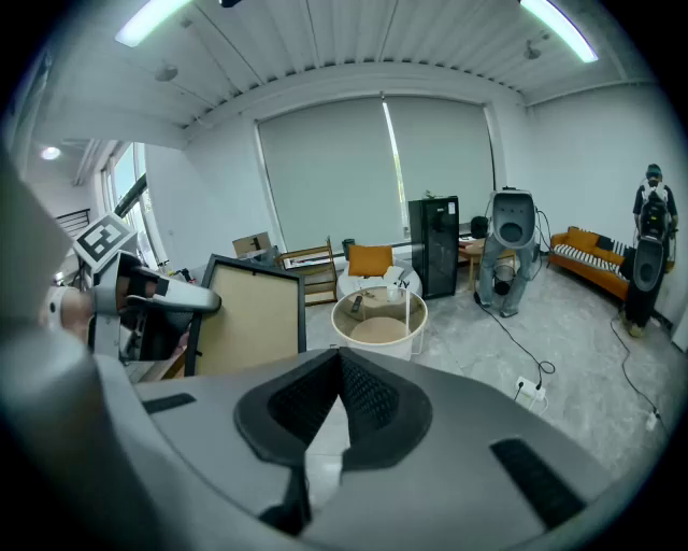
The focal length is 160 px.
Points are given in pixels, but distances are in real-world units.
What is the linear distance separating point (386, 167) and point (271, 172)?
1.558 meters

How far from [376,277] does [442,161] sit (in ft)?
6.193

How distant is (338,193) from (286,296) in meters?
2.097

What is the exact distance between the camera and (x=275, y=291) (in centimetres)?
23.8

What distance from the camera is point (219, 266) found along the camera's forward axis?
202 mm

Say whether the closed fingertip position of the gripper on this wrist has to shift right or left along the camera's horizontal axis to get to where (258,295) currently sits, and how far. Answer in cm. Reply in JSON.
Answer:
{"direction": "left", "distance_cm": 11.5}

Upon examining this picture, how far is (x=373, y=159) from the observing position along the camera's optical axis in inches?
73.23

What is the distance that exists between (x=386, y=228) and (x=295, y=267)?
139.1 centimetres

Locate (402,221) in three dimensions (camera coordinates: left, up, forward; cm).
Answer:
(-84.5, 71.6, 216.2)

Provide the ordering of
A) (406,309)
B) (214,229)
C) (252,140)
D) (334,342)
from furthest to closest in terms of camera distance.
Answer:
(214,229) > (252,140) > (334,342) > (406,309)

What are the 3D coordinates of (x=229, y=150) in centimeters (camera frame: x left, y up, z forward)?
(151.7, 163.2, 160.5)

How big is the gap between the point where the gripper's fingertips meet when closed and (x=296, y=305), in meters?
0.157

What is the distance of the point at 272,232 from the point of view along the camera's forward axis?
80.54 inches

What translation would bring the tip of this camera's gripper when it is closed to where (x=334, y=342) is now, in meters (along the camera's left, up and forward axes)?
(0.065, -0.591, 1.296)

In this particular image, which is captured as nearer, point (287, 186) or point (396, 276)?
point (396, 276)

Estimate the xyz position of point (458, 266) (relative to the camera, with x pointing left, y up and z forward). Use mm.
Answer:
(-1782, 84, 2192)

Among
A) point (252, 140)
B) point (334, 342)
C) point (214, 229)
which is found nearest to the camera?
point (334, 342)

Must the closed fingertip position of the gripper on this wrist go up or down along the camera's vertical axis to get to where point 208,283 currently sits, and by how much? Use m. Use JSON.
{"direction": "up", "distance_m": 0.037}

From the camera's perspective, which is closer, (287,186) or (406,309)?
(406,309)

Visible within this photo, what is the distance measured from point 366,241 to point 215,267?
219.0cm

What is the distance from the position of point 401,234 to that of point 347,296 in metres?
1.475

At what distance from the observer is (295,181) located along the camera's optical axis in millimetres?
1980

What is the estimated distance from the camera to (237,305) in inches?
7.71

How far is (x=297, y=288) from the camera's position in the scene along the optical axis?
0.858 ft

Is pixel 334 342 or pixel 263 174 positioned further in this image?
pixel 263 174

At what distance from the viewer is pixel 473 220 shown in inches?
81.73

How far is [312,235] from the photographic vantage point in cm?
225.5
